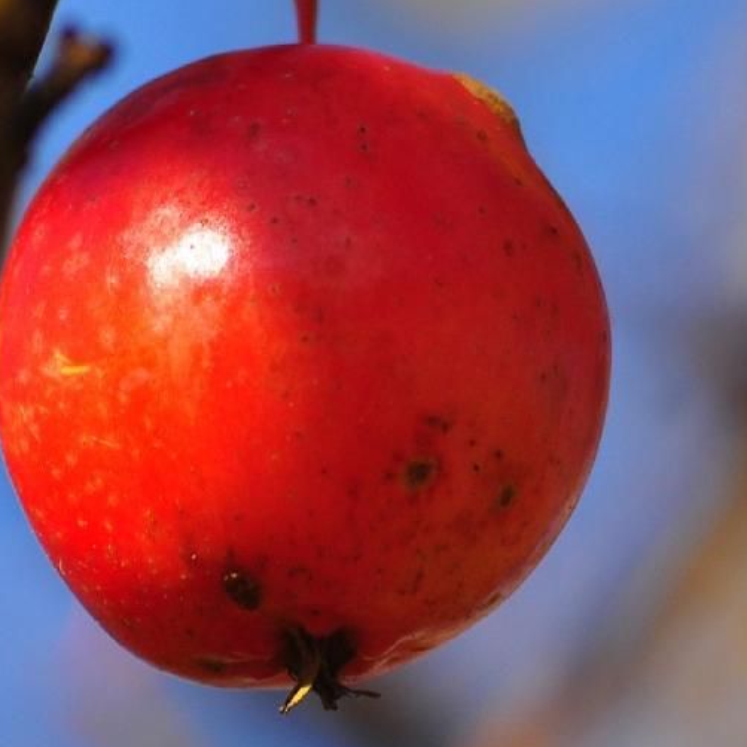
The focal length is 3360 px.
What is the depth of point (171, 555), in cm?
22.9
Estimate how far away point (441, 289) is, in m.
0.225
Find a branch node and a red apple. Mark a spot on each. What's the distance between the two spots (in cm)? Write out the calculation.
Branch node: pixel (63, 76), depth ≈ 21.4 cm
Red apple: pixel (295, 363), depth ≈ 22.4 cm
Difference in the image plane ≈ 2.3 cm
Depth difference = 22.4 - 21.4 = 1.0 cm
Total distance = √(difference in the image plane² + depth difference²) = √(2.3² + 1.0²) = 2.5 cm
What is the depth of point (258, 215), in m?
0.225
